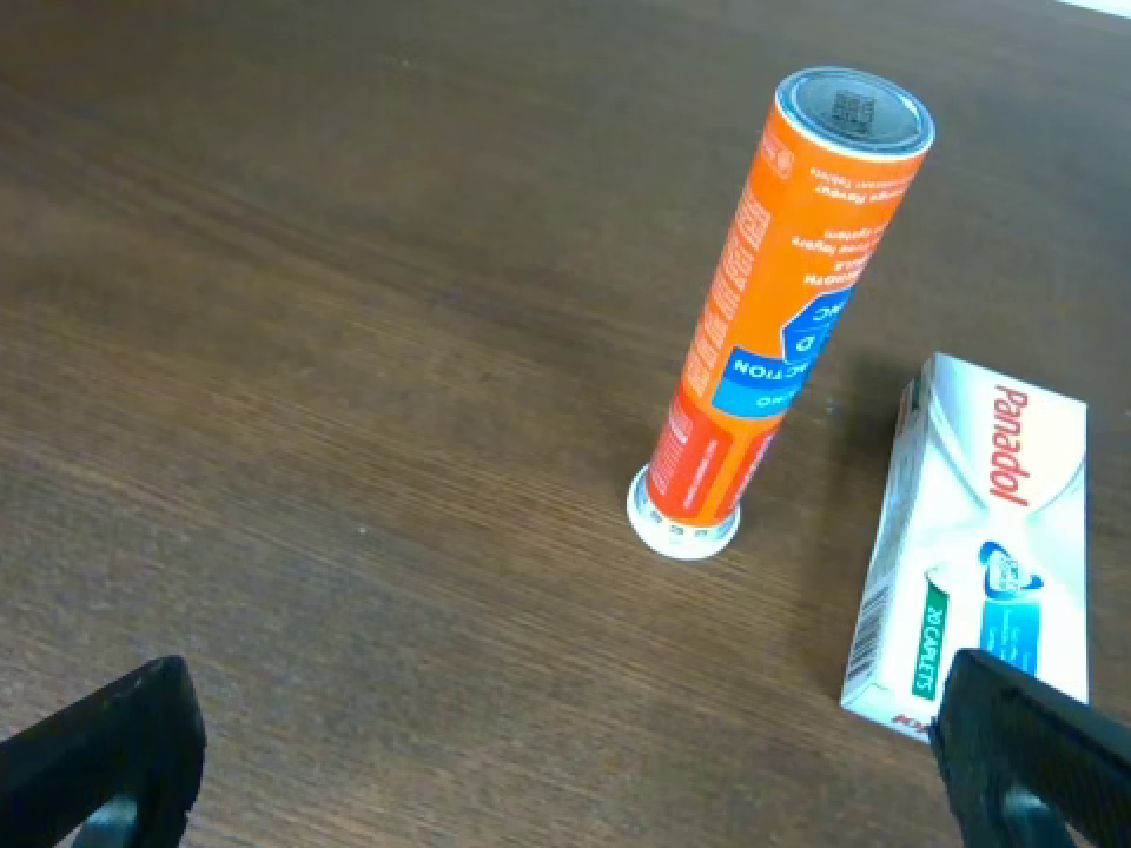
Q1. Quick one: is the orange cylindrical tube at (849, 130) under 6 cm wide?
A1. Yes

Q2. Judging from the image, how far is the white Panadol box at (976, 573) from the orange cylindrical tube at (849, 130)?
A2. ~13.4 cm

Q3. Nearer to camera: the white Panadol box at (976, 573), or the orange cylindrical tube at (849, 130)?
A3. The orange cylindrical tube

